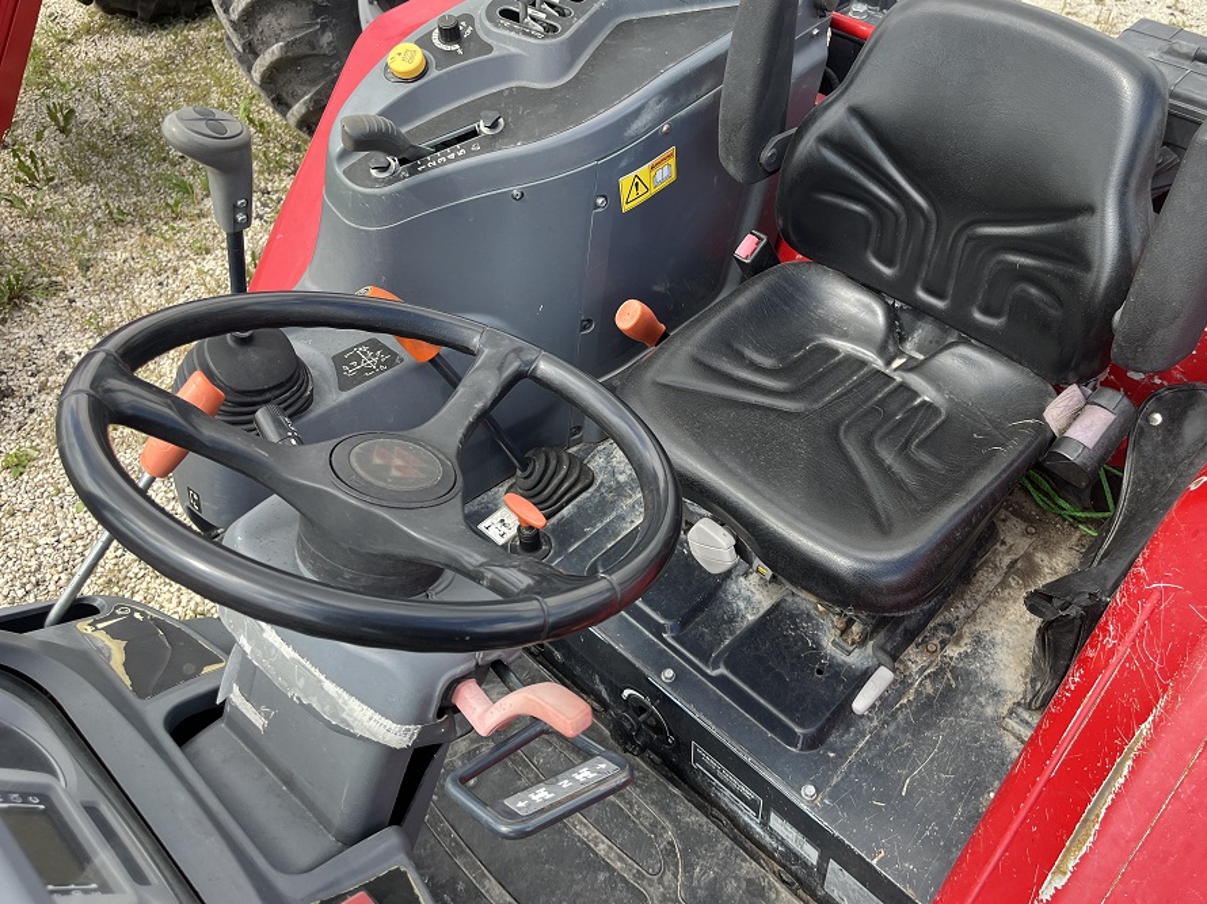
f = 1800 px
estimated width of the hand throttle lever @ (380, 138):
0.04 m
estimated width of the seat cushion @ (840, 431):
0.47 m
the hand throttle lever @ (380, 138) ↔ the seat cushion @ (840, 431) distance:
0.66 m
